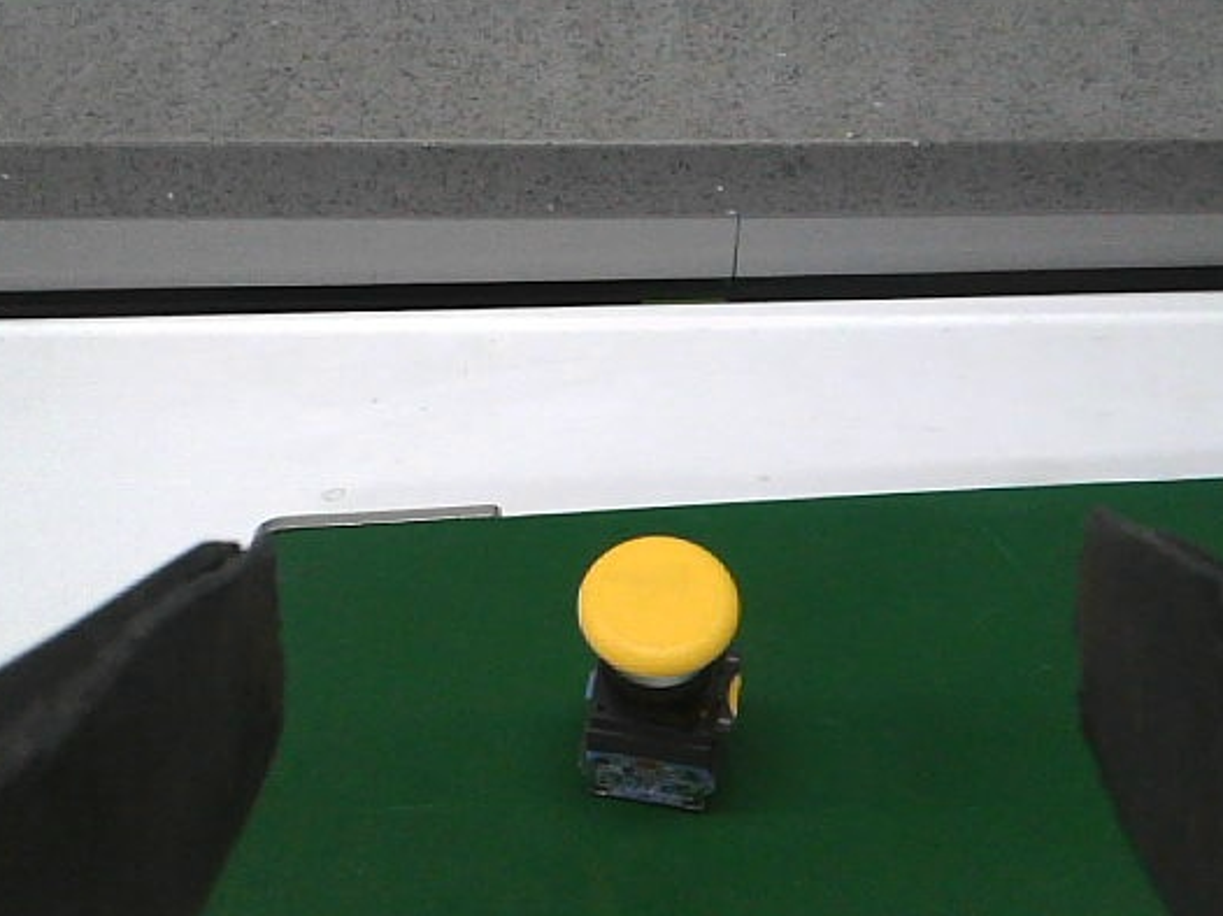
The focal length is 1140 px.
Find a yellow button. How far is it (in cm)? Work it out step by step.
Position in the image: (656, 605)
Opposite edges: (580, 606), (738, 606)
Apparent size = 738 − 580 = 158 px
True size ≈ 3.5 cm
Distance = focal length × true size ÷ apparent size = 1140 × 3.5 ÷ 158 = 25.3 cm
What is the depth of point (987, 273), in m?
0.594
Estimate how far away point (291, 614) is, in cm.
35.0
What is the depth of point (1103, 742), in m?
0.096
